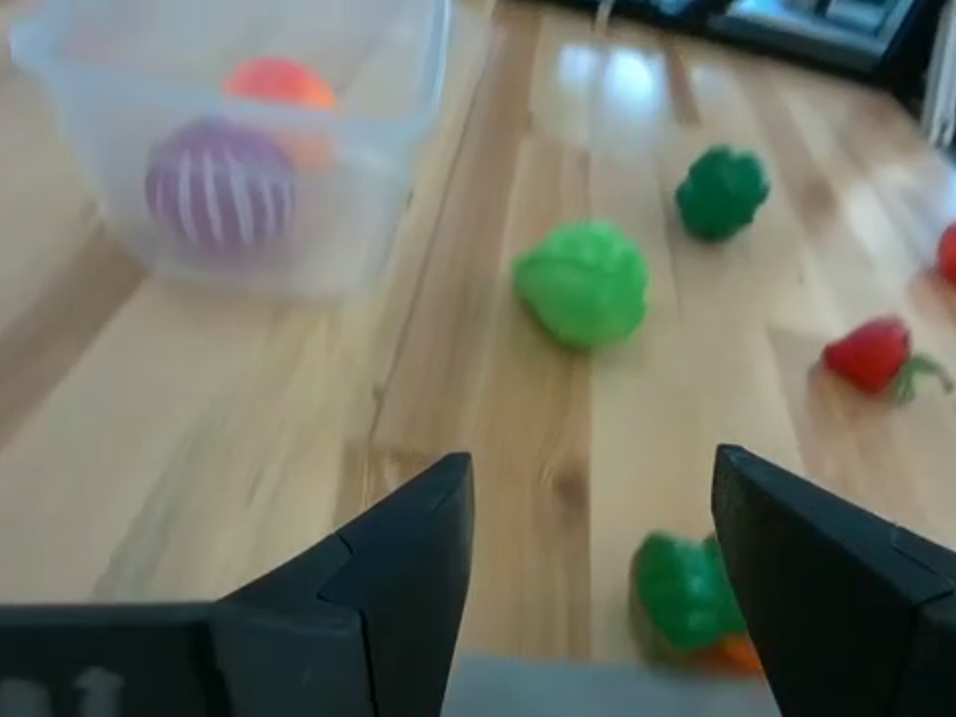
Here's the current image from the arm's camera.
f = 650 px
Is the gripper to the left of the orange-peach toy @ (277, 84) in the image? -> no
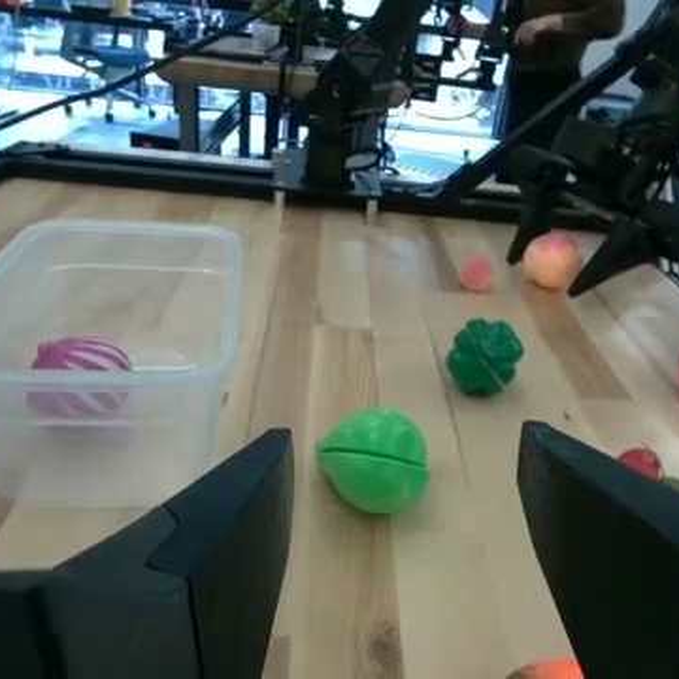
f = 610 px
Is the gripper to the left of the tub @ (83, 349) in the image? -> no
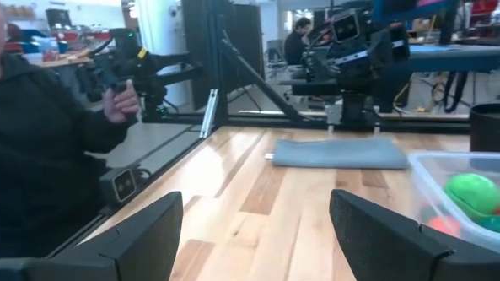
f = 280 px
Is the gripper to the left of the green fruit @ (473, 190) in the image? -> yes
